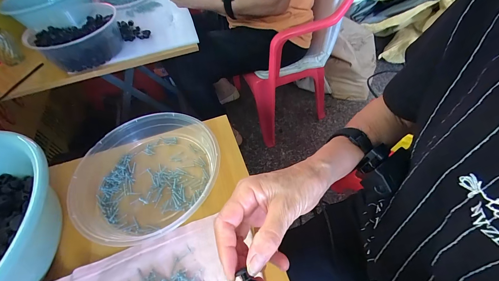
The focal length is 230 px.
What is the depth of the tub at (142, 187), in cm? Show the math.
Edge pixels: (70, 180), (215, 180)
Actual size ≈ 21.5 cm
Size in the image = 215 - 70 = 145 px
Distance = focal length · actual size / size in the image = 230 · 21.5 / 145 = 34.1 cm
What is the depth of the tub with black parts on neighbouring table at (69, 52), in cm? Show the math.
Edge pixels: (27, 47), (116, 9)
Actual size ≈ 27.3 cm
Size in the image = √((116 - 27)² + (47 - 9)²) = 97 px
Distance = focal length · actual size / size in the image = 230 · 27.3 / 97 = 64.7 cm
